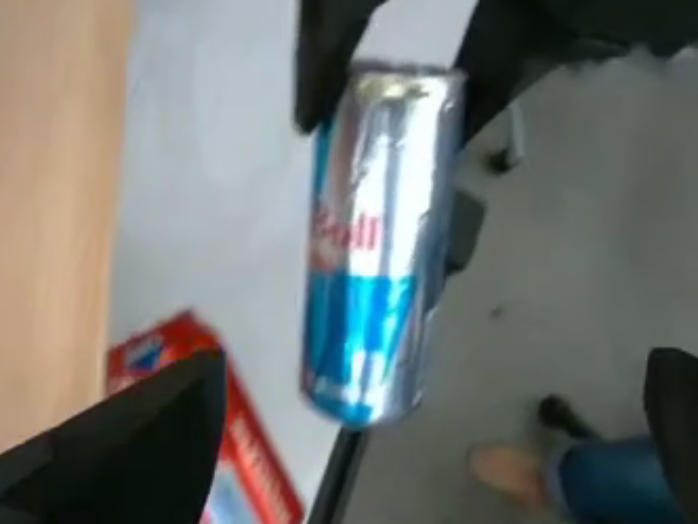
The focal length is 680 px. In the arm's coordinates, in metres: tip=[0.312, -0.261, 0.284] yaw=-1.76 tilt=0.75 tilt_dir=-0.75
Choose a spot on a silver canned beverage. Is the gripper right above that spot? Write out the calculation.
Silver canned beverage: pixel (383, 190)
Where the gripper would land: (216, 411)
Error right in the picture ≈ 0.040 m
Error up in the picture ≈ 0.072 m
Picture right, in the arm's axes = (cos(yaw), sin(yaw)) = (cos(-1.76), sin(-1.76)) = (-0.188, -0.982)
Picture up, in the arm's axes = (-sin(yaw), cos(yaw)) = (0.982, -0.188)
Move = error right × picture right + error up × picture up = 0.040 × (-0.188, -0.982) + 0.072 × (0.982, -0.188) = (0.063, -0.053) m
Target = tip + move = (0.312, -0.261) + (0.063, -0.053) = (0.375, -0.314) m
Distance to move = √(0.063² + (-0.053)²) = 0.082 m
Lined up (within 0.02 m)? 0.082 ≥ 0.02, so no
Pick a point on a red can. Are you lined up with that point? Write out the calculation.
Red can: pixel (251, 512)
Where the gripper would land: (216, 411)
Error right in the picture ≈ 0.038 m
Error up in the picture ≈ -0.041 m
Picture right, in the arm's axes = (cos(yaw), sin(yaw)) = (cos(-1.76), sin(-1.76)) = (-0.188, -0.982)
Picture up, in the arm's axes = (-sin(yaw), cos(yaw)) = (0.982, -0.188)
Move = error right × picture right + error up × picture up = 0.038 × (-0.188, -0.982) + (-0.041) × (0.982, -0.188) = (-0.047, -0.030) m
Target = tip + move = (0.312, -0.261) + (-0.047, -0.030) = (0.265, -0.291) m
Distance to move = √((-0.047)² + (-0.030)²) = 0.056 m
Lined up (within 0.02 m)? 0.056 ≥ 0.02, so no
